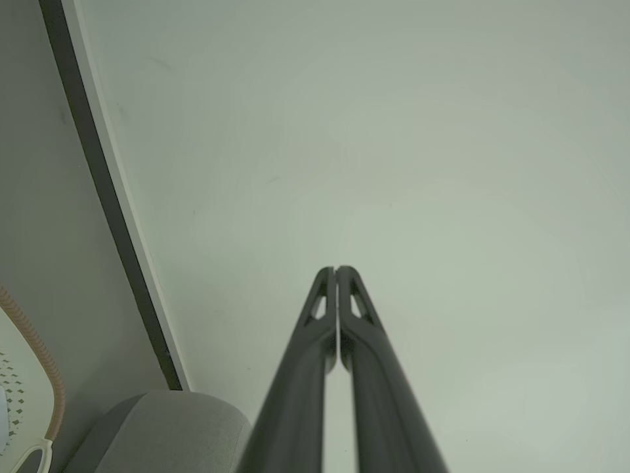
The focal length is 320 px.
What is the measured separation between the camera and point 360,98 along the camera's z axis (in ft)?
1.859

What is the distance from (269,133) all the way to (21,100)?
39.9 centimetres

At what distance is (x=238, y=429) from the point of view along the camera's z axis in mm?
633

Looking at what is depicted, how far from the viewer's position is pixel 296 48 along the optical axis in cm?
54.0

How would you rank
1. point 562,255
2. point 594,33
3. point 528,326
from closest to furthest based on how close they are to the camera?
point 594,33 < point 562,255 < point 528,326

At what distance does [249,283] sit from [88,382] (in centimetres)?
38.4

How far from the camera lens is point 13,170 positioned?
1.661ft

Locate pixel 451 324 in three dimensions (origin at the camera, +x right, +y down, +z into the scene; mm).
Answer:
(342, 222, 774)

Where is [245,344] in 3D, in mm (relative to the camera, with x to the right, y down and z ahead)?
(-186, 292, 857)

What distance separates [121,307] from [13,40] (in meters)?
0.543

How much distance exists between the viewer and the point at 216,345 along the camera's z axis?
868 millimetres

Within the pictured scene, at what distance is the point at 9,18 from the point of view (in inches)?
19.16

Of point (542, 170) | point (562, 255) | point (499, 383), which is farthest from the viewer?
point (499, 383)

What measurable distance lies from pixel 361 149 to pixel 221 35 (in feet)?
0.992

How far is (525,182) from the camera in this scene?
602mm

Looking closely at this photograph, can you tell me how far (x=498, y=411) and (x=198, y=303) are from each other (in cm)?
92.8

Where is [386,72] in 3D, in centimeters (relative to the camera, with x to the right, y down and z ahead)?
(12.2, -27.8, 54.4)

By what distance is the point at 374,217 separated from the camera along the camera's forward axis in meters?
0.663

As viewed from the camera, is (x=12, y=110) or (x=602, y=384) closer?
(x=12, y=110)

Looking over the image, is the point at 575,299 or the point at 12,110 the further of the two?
the point at 575,299

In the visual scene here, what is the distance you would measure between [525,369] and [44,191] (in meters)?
1.165

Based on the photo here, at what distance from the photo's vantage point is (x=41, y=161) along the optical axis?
1.818ft

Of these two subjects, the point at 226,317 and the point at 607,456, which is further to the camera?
the point at 607,456
